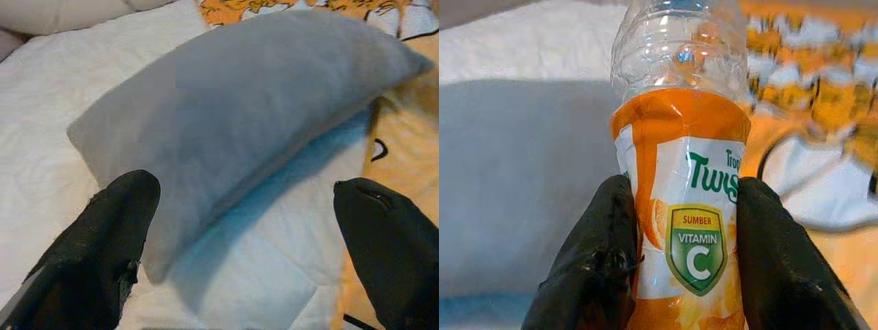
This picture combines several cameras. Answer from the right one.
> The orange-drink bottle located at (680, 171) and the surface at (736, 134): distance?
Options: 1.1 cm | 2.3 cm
2.3 cm
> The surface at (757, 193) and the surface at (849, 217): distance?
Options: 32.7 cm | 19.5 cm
19.5 cm
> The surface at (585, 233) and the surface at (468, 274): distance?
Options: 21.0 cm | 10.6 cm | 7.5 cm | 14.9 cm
14.9 cm
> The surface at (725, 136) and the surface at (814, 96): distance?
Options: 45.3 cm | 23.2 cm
45.3 cm
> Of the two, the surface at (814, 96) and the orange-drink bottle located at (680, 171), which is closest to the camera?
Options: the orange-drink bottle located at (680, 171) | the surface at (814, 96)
the orange-drink bottle located at (680, 171)
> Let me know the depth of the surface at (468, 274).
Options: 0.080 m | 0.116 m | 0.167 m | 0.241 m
0.167 m
